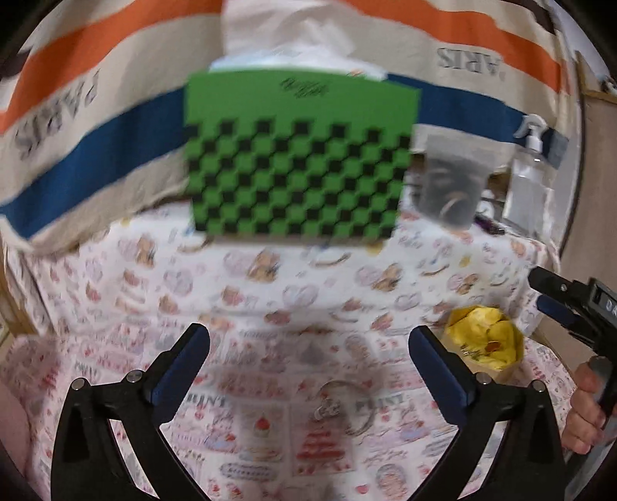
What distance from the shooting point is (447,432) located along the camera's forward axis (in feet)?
0.50

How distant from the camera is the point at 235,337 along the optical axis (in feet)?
0.85

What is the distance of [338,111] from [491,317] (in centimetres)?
31.9

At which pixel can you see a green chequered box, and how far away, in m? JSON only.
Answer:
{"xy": [297, 162], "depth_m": 0.159}

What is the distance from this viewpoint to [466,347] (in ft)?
0.74

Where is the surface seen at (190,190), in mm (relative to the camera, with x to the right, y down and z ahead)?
(-90, -51, 163)

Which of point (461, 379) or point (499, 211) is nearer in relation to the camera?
point (461, 379)

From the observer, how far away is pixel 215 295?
0.24 m

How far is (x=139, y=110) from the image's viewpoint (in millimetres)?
144

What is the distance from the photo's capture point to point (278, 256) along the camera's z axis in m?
0.22

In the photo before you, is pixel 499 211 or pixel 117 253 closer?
pixel 117 253

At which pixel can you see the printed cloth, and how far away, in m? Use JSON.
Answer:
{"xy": [270, 293], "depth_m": 0.241}

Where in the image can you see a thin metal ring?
(349,409)

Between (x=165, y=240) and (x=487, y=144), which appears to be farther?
(x=487, y=144)

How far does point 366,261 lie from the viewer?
0.761 ft

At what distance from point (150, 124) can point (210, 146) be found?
93mm

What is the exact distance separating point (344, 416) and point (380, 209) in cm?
18.9

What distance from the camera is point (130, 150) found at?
0.533 feet

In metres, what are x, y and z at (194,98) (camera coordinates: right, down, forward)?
(-0.079, -0.112, 0.125)

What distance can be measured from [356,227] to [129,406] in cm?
18.8
